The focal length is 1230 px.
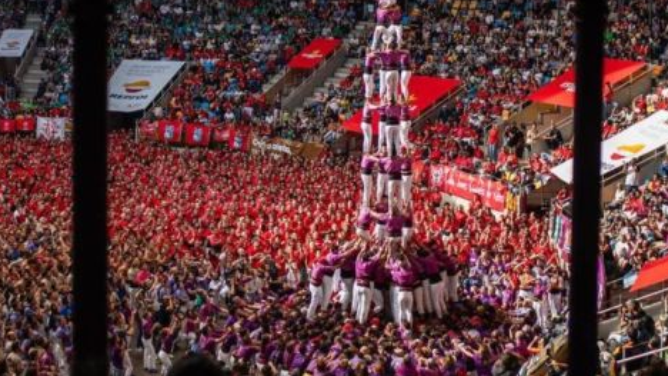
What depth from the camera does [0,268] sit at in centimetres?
2483

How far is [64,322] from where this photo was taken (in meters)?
20.8

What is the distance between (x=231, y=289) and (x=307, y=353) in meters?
6.45

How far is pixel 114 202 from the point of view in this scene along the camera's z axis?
33.2m

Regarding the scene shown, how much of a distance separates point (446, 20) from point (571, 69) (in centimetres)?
1164

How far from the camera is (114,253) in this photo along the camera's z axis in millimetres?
26923

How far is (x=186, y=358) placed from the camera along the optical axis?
4675 millimetres

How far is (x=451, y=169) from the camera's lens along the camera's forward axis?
35214mm

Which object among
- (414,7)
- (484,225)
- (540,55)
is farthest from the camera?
(414,7)

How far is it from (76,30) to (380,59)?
17.0 m

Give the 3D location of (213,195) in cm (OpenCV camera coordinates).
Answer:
(-330, 20, 3369)

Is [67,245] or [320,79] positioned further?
[320,79]

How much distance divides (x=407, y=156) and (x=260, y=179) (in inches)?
538

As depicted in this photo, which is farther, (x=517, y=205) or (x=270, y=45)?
(x=270, y=45)

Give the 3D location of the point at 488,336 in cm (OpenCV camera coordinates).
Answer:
(269, 258, 2147)

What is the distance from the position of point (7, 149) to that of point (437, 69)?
1649 centimetres

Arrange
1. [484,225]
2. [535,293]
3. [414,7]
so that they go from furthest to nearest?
[414,7]
[484,225]
[535,293]

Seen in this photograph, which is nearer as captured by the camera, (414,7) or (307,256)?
(307,256)

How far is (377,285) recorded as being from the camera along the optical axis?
2291 centimetres

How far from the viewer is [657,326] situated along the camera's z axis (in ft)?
62.9

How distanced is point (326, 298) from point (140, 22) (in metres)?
38.3

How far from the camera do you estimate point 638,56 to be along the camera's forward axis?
1604 inches

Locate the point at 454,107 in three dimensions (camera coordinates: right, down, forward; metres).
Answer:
(4.30, -2.85, 44.02)
